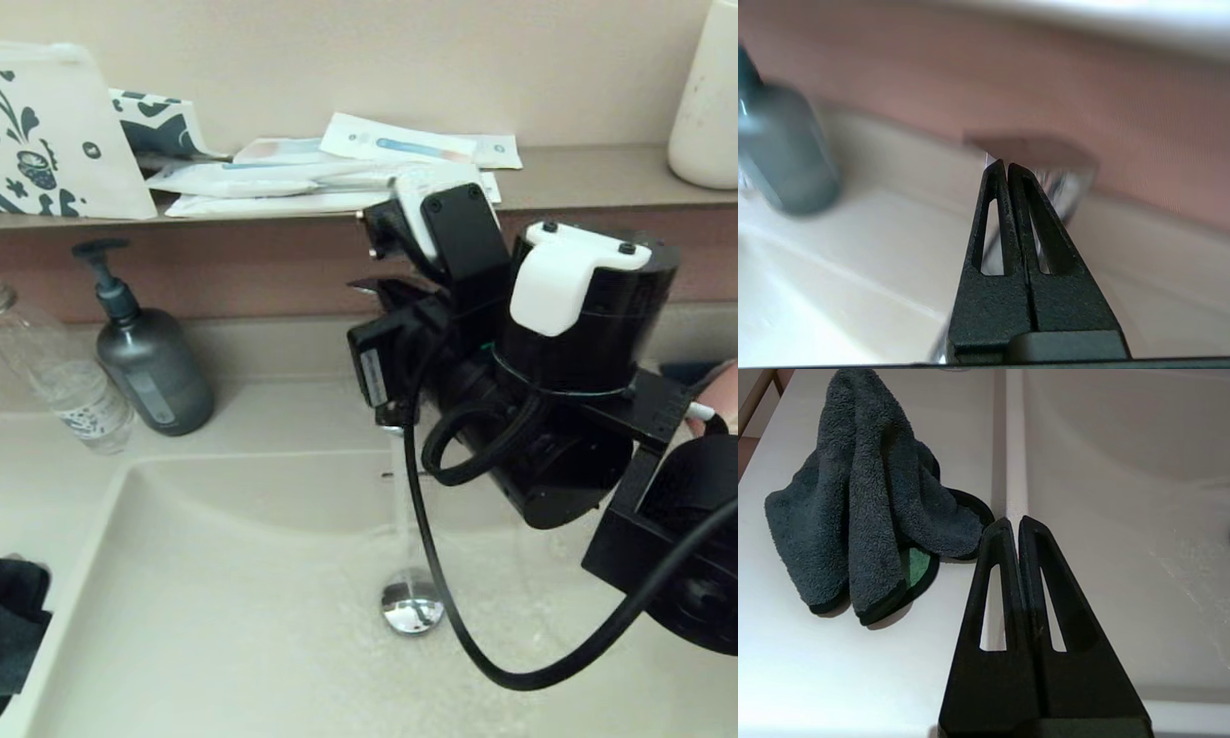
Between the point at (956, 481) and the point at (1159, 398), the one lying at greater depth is the point at (1159, 398).
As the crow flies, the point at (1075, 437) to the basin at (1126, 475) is 7.0 centimeters.
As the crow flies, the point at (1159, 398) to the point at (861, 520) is 34.5 centimeters.
